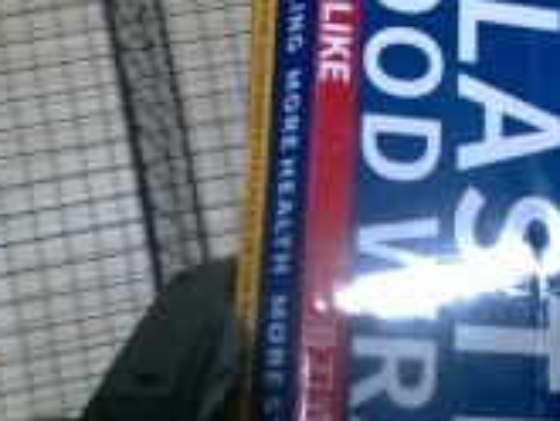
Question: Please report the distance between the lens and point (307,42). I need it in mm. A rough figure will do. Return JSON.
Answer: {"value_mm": 94}

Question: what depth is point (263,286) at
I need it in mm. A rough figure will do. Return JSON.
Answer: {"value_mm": 88}

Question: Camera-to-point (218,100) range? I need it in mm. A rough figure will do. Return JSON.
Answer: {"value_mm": 374}

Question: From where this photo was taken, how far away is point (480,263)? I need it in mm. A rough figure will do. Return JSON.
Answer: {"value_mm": 87}

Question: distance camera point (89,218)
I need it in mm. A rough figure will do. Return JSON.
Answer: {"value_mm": 378}

